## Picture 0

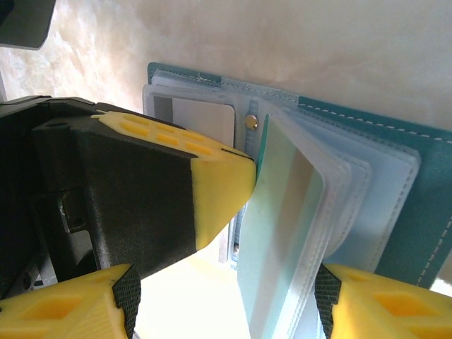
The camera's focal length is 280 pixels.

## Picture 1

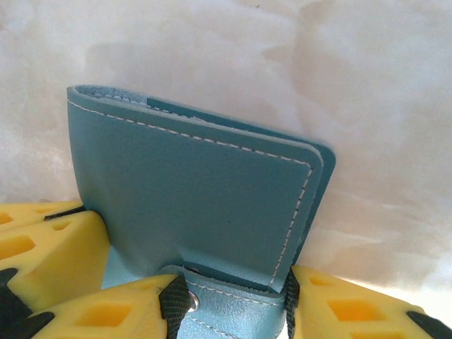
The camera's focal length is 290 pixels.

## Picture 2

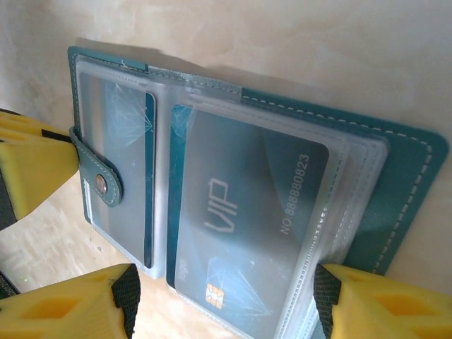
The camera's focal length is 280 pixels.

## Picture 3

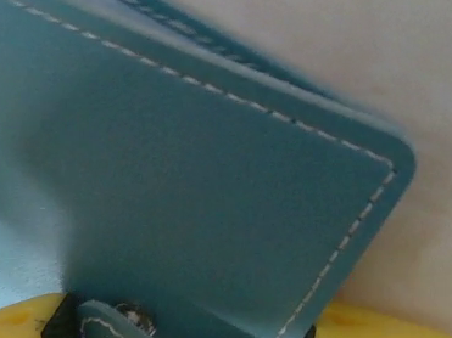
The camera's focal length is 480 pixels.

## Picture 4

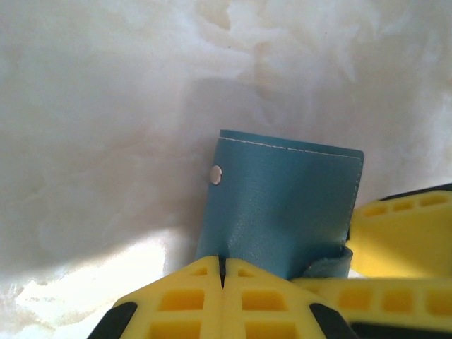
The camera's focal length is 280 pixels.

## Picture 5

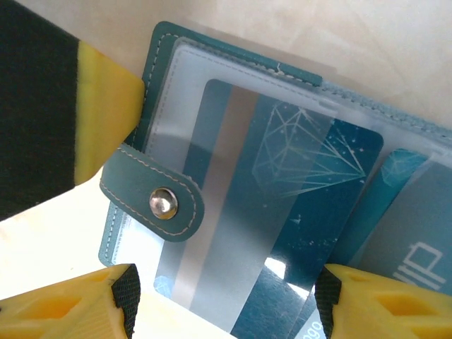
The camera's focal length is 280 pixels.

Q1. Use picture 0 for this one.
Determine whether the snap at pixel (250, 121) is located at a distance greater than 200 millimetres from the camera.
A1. No.

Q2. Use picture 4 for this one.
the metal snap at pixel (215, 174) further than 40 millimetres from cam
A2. Yes.

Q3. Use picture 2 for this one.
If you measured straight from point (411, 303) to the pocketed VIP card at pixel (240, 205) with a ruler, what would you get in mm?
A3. 53 millimetres.

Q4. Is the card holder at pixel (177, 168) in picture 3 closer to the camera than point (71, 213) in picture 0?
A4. Yes.

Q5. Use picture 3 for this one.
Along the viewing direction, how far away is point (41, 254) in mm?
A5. 86 millimetres.

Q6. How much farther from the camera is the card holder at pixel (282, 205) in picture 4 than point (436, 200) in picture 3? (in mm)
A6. 24 millimetres.

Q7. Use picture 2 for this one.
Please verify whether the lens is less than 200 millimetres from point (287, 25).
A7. Yes.

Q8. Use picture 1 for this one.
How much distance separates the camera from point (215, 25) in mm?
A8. 76 millimetres.

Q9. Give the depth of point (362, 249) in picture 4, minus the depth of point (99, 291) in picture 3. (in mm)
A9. 48 millimetres.

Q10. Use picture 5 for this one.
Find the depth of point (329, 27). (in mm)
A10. 81 millimetres.

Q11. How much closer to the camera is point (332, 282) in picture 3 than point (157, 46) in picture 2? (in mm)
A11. 41 millimetres.

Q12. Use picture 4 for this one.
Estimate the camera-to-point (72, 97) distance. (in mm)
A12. 87 millimetres.

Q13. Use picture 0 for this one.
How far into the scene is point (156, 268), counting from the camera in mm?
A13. 99 millimetres.

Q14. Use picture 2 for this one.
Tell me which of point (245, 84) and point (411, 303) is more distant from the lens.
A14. Point (245, 84).

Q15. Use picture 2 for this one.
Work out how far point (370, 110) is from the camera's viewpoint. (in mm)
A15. 76 millimetres.

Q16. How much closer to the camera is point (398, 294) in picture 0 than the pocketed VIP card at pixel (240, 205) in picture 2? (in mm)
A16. 25 millimetres.

